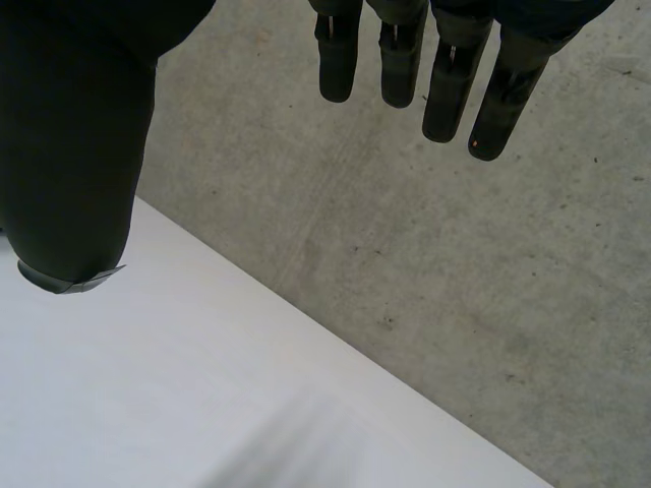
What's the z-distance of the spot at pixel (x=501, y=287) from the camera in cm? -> 61.6
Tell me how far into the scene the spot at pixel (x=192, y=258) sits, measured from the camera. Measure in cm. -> 71.1
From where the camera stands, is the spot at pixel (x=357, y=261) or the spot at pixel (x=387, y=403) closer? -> spot at pixel (x=387, y=403)
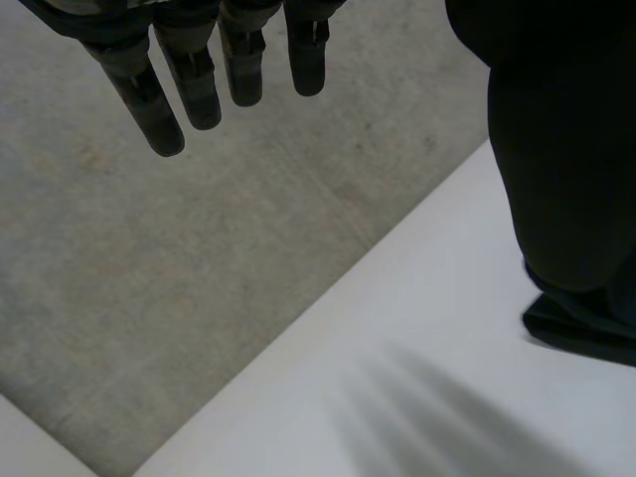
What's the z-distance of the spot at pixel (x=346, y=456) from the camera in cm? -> 29.6
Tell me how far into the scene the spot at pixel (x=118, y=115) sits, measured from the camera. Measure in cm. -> 59.1
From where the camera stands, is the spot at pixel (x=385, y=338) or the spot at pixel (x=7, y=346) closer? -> spot at pixel (x=385, y=338)
